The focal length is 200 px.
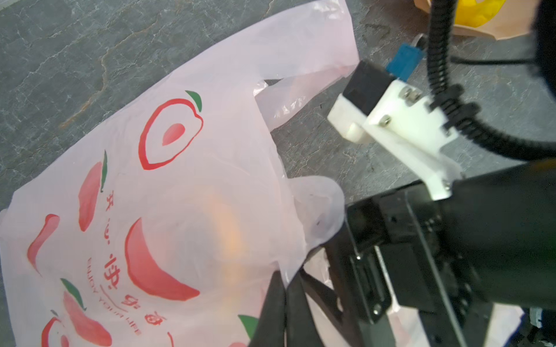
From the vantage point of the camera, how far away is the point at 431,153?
95 mm

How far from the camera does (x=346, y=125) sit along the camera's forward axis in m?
0.12

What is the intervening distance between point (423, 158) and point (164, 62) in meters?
0.34

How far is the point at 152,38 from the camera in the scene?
0.29 metres

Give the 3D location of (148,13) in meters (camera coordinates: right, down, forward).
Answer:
(-0.195, -0.226, 0.295)

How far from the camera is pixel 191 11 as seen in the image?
0.30 metres

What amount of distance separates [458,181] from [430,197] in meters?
0.01

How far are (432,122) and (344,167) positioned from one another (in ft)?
0.63

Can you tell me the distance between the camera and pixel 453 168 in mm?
89

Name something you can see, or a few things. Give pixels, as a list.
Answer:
- plastic bag [210, 186]

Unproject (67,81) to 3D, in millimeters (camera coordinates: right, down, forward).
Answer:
(-298, -122, 279)

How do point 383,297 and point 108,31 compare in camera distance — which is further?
point 108,31

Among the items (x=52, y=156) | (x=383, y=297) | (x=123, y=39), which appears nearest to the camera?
(x=383, y=297)

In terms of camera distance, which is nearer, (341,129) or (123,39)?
(341,129)

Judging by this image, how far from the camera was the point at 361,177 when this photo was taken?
11.20 inches

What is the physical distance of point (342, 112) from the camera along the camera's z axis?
0.12m

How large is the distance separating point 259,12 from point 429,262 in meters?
0.36

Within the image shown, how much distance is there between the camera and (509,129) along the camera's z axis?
11.94 inches
